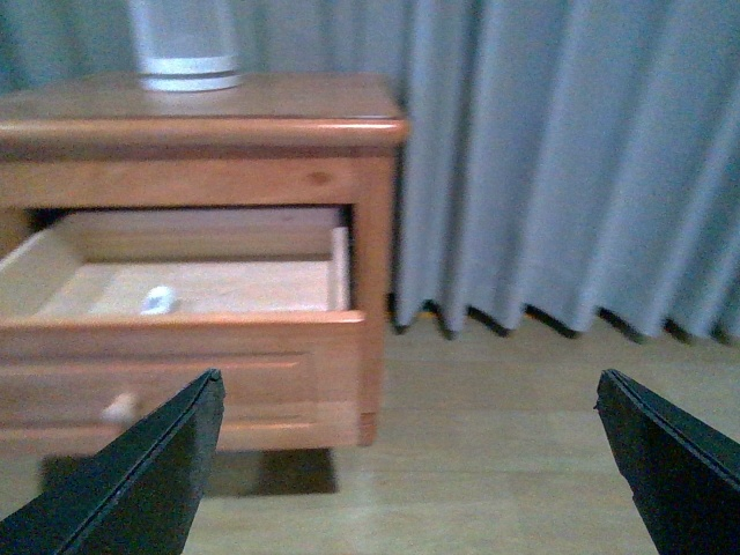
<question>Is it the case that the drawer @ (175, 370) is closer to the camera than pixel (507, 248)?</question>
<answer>yes</answer>
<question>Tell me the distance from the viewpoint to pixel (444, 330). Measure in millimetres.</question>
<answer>Somewhere near 1011 millimetres.</answer>
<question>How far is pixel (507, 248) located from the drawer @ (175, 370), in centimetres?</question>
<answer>About 71.8 centimetres, straight-line.</answer>
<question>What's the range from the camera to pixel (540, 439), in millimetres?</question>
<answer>About 758 millimetres.</answer>
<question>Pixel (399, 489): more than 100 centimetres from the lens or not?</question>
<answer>no</answer>
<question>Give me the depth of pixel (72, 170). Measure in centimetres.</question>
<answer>Around 46.8 centimetres.</answer>
